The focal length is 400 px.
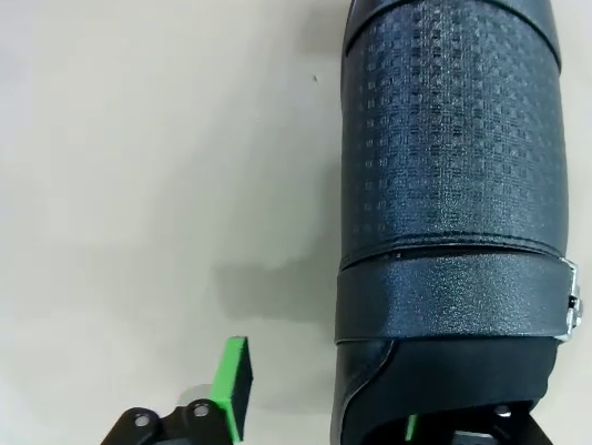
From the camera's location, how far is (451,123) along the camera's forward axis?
10.0 centimetres

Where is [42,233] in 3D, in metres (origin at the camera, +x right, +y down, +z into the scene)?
(-0.136, 0.004, 0.186)

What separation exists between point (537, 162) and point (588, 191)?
0.10 m

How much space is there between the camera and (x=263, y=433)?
0.23 m

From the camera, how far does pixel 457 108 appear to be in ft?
0.33

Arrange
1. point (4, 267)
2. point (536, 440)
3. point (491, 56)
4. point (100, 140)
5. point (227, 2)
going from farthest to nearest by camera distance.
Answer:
point (4, 267) > point (100, 140) > point (227, 2) > point (491, 56) > point (536, 440)

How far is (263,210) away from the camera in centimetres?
17.8

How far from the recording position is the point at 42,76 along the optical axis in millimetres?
156

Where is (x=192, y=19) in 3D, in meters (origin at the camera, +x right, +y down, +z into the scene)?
(-0.043, -0.083, 0.148)

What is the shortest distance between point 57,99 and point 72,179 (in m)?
0.04

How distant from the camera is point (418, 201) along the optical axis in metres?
0.10

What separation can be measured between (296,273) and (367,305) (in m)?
0.08

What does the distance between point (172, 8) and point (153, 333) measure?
0.532 feet

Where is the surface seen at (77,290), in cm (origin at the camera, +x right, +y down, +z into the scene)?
(-12.1, 3.6, 19.8)

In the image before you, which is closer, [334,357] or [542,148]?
[542,148]

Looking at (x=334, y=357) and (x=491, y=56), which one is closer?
(x=491, y=56)

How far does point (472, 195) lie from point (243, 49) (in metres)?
0.11

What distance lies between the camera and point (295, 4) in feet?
0.48

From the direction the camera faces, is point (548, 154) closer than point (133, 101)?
Yes

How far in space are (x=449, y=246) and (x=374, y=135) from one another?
0.04 meters

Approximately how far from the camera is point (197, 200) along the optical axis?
6.96 inches

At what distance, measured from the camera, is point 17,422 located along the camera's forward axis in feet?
0.83

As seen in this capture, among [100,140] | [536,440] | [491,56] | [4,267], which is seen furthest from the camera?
[4,267]
